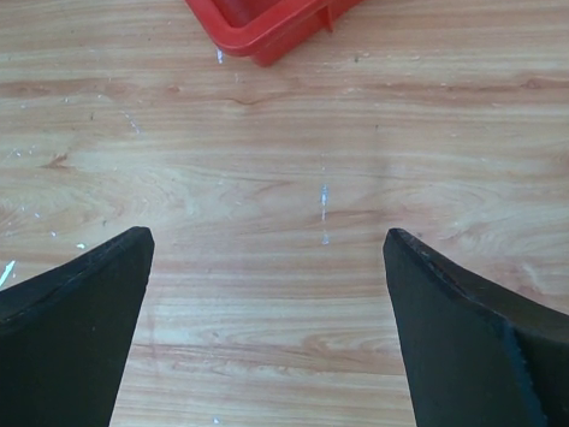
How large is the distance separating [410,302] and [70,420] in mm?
84

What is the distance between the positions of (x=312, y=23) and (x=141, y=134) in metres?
0.155

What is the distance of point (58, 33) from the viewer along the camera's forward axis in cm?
38.2

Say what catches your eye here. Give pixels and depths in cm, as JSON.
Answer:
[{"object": "bare wooden table", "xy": [303, 148], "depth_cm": 34.1}, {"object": "red tray", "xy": [266, 28], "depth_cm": 27.1}]

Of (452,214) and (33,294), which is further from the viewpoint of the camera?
(452,214)

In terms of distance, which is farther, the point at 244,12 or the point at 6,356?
the point at 244,12

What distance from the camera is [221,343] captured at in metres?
0.339

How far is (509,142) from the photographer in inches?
12.52

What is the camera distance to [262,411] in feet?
1.087

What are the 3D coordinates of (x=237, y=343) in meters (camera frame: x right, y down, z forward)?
(-0.033, 0.091, 0.338)

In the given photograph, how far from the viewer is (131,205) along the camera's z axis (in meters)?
0.359

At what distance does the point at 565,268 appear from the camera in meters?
0.306

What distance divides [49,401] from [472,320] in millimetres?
80

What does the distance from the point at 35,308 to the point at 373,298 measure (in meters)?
0.264

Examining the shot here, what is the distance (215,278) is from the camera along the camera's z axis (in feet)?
1.128

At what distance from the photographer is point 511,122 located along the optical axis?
12.55 inches

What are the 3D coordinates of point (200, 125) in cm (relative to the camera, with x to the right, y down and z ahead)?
(-6.5, -6.7, 35.5)

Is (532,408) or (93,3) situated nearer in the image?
(532,408)
